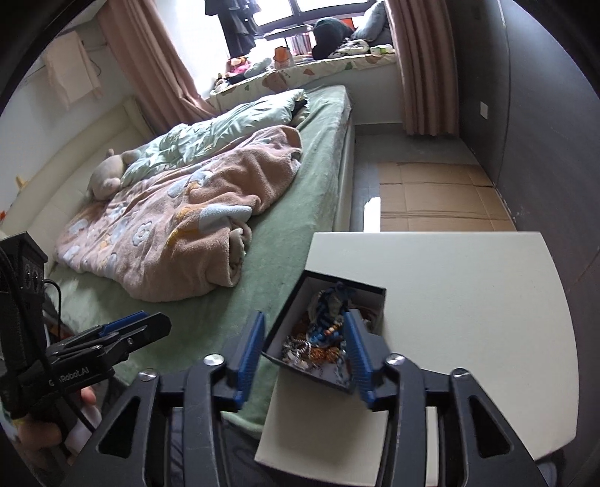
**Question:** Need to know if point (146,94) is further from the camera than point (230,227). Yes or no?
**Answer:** yes

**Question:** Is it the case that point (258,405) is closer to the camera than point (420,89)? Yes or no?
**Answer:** yes

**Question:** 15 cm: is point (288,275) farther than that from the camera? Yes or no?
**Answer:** yes

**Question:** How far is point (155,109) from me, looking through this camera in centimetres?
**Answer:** 149.7

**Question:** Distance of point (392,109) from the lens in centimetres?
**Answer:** 133.6

